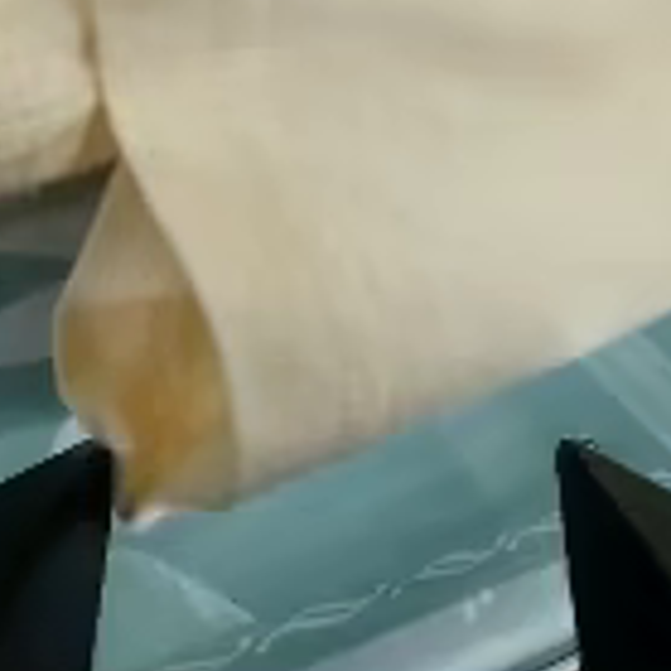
| the spot at (663, 417) observed depth (centimeters) | 27 |
| the spot at (441, 629) observed depth (centimeters) | 28 |
| the spot at (668, 393) observed depth (centimeters) | 26 |
| the spot at (383, 634) observed depth (centimeters) | 27 |
| the spot at (306, 649) observed depth (centimeters) | 25 |
